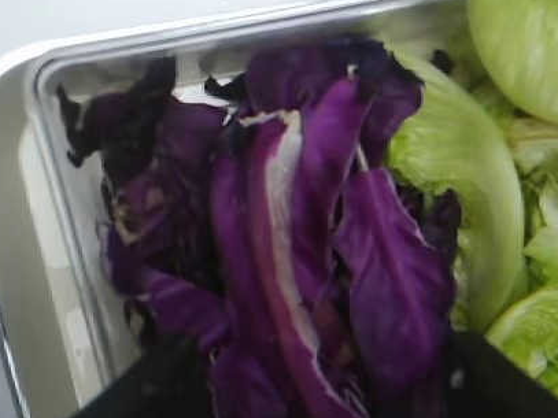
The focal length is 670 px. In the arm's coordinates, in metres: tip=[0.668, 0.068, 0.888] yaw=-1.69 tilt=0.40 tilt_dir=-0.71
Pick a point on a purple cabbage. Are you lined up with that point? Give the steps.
Purple cabbage: pixel (305, 273)
Spot straight below the gripper: (272, 324)
Offset right in the image ~ 0.010 m
Offset up in the image ~ 0.012 m
Image right, in the arm's axes = (cos(yaw), sin(yaw)) = (cos(-1.69), sin(-1.69)) = (-0.119, -0.993)
Image up, in the arm's axes = (-sin(yaw), cos(yaw)) = (0.993, -0.119)
Move = offset right * image right + offset up * image up = 0.010 * (-0.119, -0.993) + 0.012 * (0.993, -0.119) = (0.011, -0.011) m
Goal = tip + move = (0.668, 0.068) + (0.011, -0.011) = (0.679, 0.057) m
Length of the move = sqrt(0.011**2 + (-0.011)**2) = 0.016 m
Lined up (within 0.02 m)? 0.016 < 0.02, so yes
